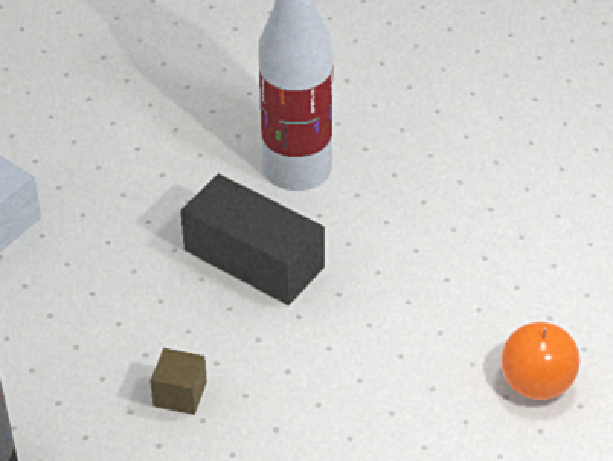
The cube at (179,380) sits 1.32 metres from the camera.
Relative to the camera, the surface at (209,234) sits at a depth of 1.42 metres.
The z-distance from the camera to the surface at (19,180) is 1.44 metres.
